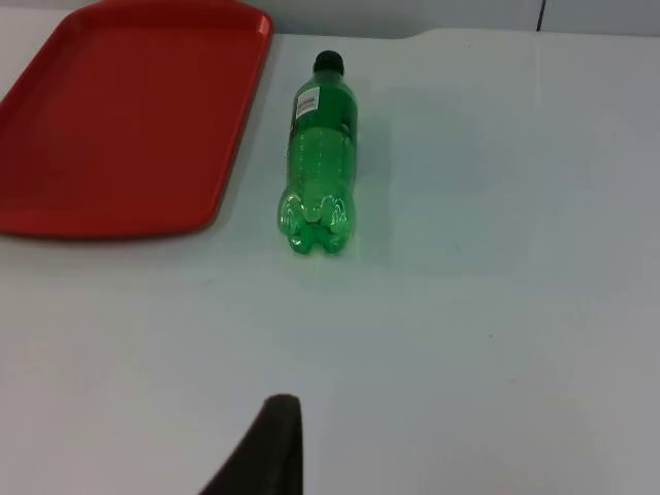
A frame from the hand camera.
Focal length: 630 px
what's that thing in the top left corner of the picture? it's a red tray with rounded corners and a raised rim.
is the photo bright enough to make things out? yes, the lighting is fairly even and everything on the table is easy to make out.
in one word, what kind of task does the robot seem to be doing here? sorting
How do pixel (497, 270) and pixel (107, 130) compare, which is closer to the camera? pixel (497, 270)
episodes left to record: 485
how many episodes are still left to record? 485 episodes
